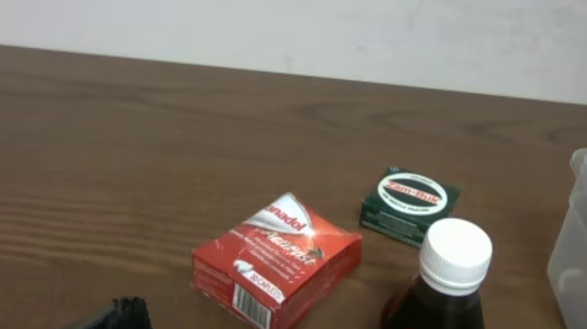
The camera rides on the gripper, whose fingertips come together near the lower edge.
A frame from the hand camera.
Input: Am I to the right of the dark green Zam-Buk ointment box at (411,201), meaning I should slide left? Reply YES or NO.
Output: NO
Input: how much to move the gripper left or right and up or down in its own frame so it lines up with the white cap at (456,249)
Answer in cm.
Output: It's 4.0 cm right and 5.6 cm down.
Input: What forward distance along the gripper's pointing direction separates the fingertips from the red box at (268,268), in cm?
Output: Close to 15.0 cm.
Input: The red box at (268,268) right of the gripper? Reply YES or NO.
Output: NO
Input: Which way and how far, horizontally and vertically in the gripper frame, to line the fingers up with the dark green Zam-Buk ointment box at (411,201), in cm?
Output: You'd move 3.6 cm right and 12.6 cm down.
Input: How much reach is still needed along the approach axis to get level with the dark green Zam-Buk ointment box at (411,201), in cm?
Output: About 24.4 cm, forward only.
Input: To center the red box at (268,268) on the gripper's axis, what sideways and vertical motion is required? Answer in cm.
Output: Go 5.7 cm left and 11.4 cm down.
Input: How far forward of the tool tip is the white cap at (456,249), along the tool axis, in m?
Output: I'd say 0.094 m.
